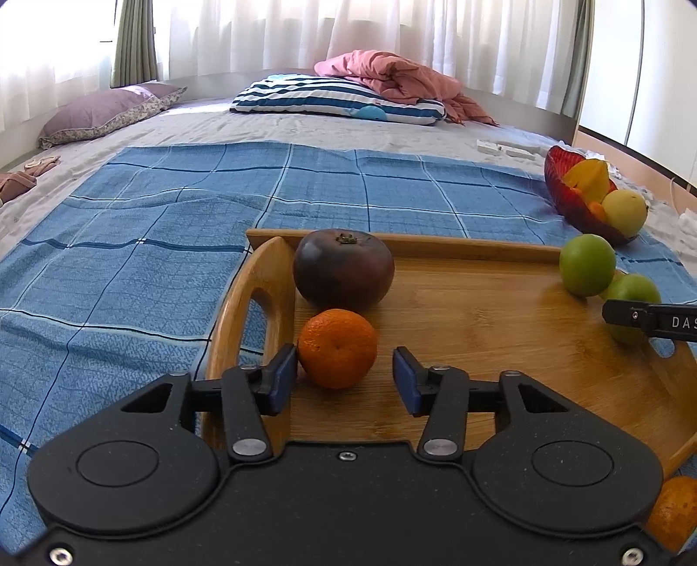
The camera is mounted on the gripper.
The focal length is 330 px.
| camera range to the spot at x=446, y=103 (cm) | 112.0 |
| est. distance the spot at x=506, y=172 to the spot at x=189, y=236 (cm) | 51.3 |
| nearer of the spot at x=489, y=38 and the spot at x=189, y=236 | spot at x=189, y=236 |
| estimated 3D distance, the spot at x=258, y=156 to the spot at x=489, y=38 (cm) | 147.6 |
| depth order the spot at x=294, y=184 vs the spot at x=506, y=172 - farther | spot at x=506, y=172 |
